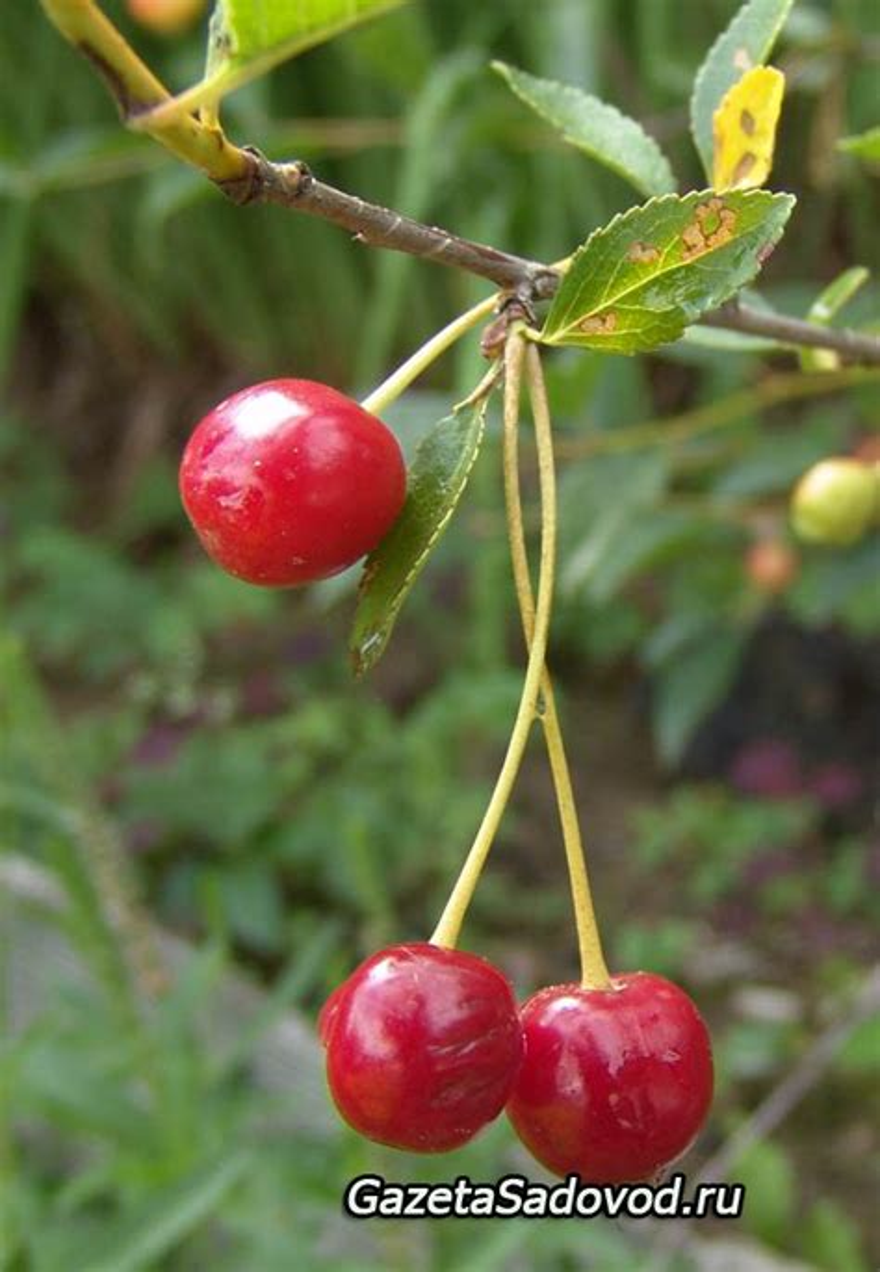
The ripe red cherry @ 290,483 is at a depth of 0.215 m.
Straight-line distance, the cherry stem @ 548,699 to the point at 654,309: 0.036 m.
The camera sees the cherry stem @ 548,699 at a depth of 0.221 m.
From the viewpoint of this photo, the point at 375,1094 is 0.215 m away.
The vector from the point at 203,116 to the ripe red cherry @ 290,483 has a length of 0.035 m.
